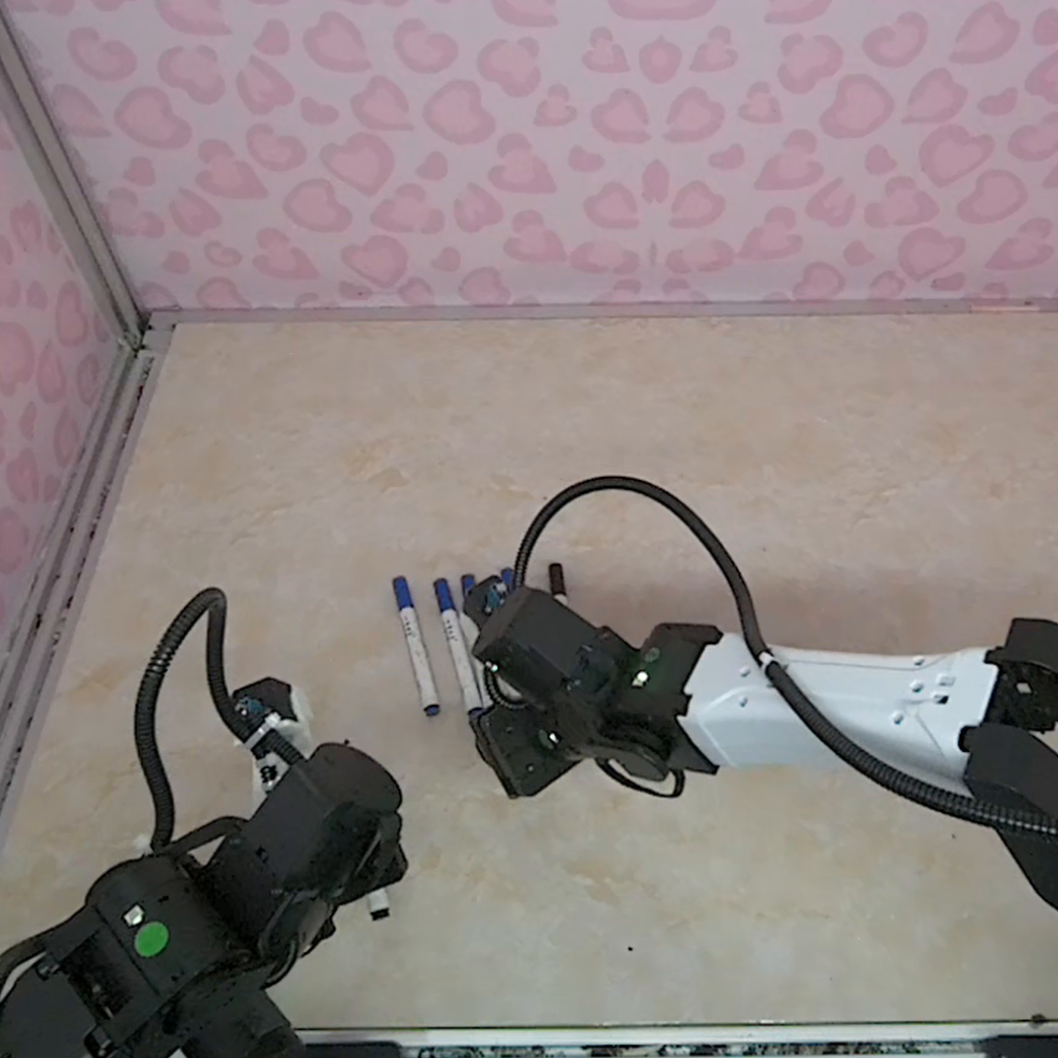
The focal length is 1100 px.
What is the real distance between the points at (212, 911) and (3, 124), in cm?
79.8
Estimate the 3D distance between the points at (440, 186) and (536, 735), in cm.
59.6
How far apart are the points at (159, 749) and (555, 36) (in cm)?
71.3
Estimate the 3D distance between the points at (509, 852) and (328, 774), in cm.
32.1
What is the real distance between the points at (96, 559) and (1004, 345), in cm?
96.0
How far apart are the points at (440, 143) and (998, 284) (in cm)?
64.5
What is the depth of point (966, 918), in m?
0.83
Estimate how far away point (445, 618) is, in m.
0.98
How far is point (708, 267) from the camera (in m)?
1.23
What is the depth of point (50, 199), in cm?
110.2
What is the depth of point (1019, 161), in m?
1.13
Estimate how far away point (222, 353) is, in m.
1.21
